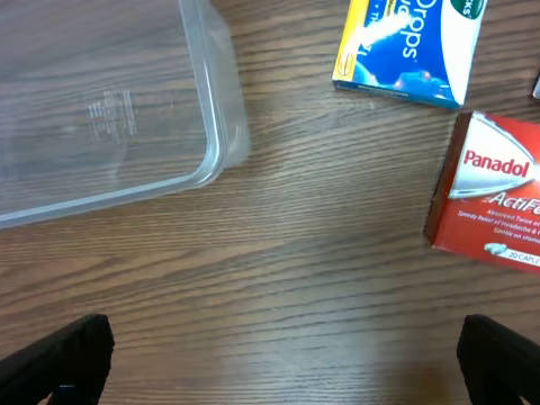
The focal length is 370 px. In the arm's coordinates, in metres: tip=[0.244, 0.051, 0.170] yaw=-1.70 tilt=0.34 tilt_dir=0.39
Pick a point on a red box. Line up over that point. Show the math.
Red box: at (516, 162)
Going straight down, the gripper lands at: (322, 216)
Gap right in the image ≈ 0.116 m
Gap up in the image ≈ 0.042 m
Image right, in the arm's axes = (cos(yaw), sin(yaw)) = (cos(-1.70), sin(-1.70)) = (-0.129, -0.992)
Image up, in the arm's axes = (-sin(yaw), cos(yaw)) = (0.992, -0.129)
Move = gap right * image right + gap up * image up = 0.116 * (-0.129, -0.992) + 0.042 * (0.992, -0.129) = (0.027, -0.120) m
Goal = tip + move = (0.244, 0.051) + (0.027, -0.120) = (0.271, -0.069) m
Distance to move = sqrt(0.027^2 + (-0.120)^2) = 0.123 m
Lined up already (within 0.02 m)? 0.123 >= 0.02, so no
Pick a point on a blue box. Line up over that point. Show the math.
Blue box: at (407, 50)
Going straight down, the gripper lands at: (322, 216)
Gap right in the image ≈ 0.050 m
Gap up in the image ≈ 0.108 m
Image right, in the arm's axes = (cos(yaw), sin(yaw)) = (cos(-1.70), sin(-1.70)) = (-0.129, -0.992)
Image up, in the arm's axes = (-sin(yaw), cos(yaw)) = (0.992, -0.129)
Move = gap right * image right + gap up * image up = 0.050 * (-0.129, -0.992) + 0.108 * (0.992, -0.129) = (0.101, -0.064) m
Goal = tip + move = (0.244, 0.051) + (0.101, -0.064) = (0.345, -0.013) m
Distance to move = sqrt(0.101^2 + (-0.064)^2) = 0.120 m
Lined up already (within 0.02 m)? 0.120 >= 0.02, so no
